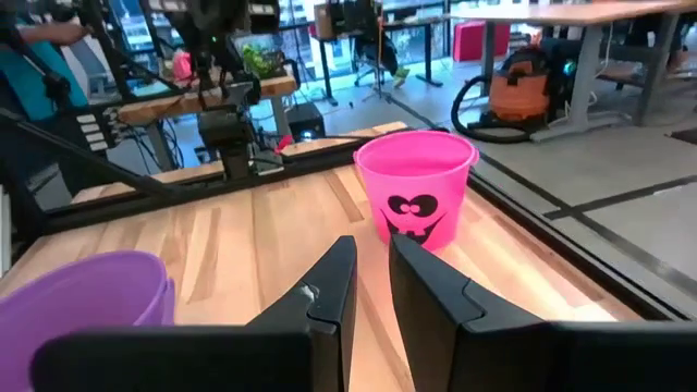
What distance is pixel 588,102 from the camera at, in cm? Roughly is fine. 265
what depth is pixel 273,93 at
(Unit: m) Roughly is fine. 1.61
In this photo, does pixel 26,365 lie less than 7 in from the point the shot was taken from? nope
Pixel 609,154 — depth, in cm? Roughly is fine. 237
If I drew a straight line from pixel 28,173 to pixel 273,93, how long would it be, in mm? 1115
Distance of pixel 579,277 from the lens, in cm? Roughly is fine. 38
